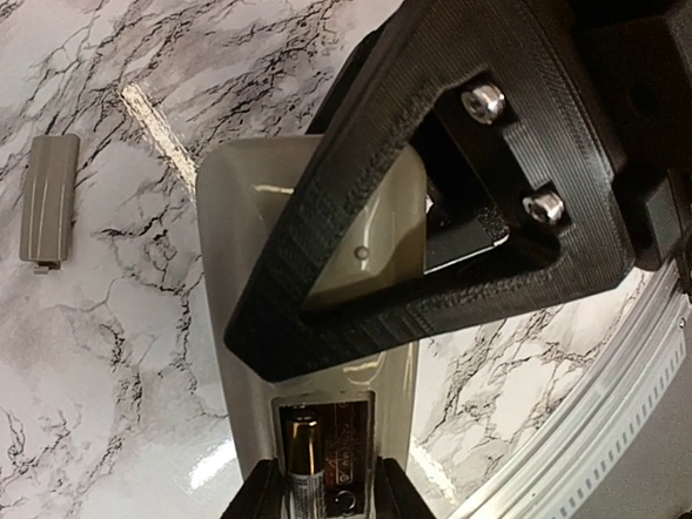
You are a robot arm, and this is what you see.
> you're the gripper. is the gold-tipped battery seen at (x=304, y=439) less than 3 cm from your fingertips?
yes
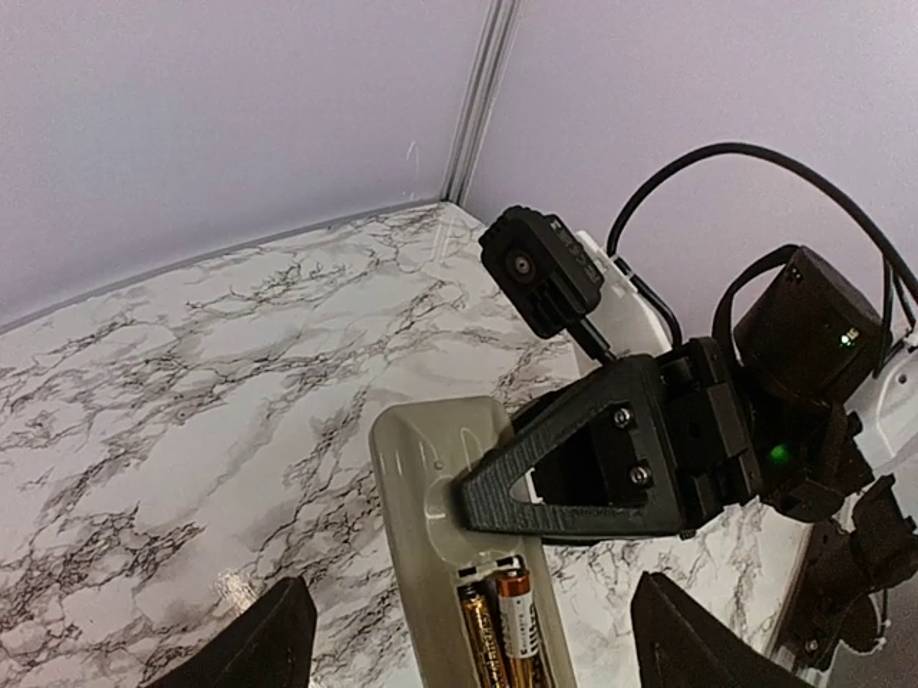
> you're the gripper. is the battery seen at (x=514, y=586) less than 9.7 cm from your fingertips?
yes
